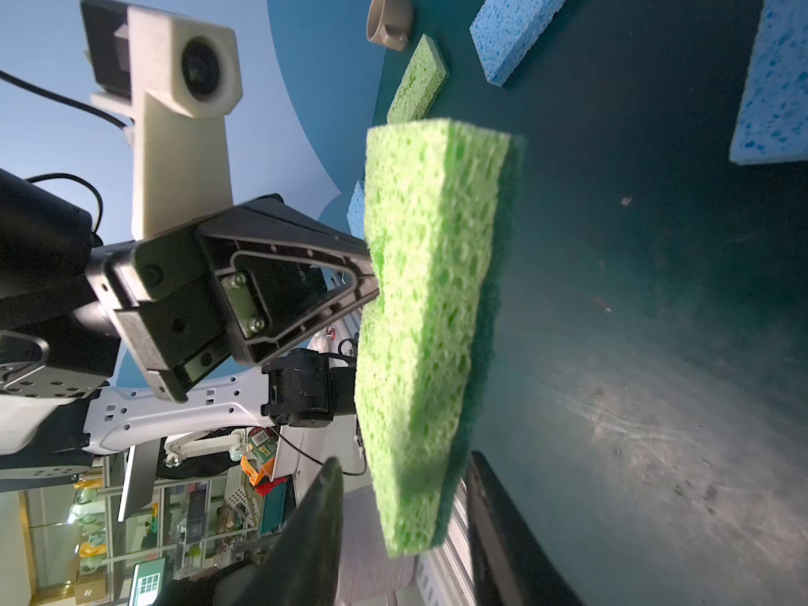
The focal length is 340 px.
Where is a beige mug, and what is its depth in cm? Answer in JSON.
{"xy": [382, 23], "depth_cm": 46.3}
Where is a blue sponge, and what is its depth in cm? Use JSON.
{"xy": [783, 110], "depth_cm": 14.1}
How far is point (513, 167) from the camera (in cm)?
6.6
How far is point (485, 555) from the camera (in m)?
0.07
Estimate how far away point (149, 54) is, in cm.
11.9
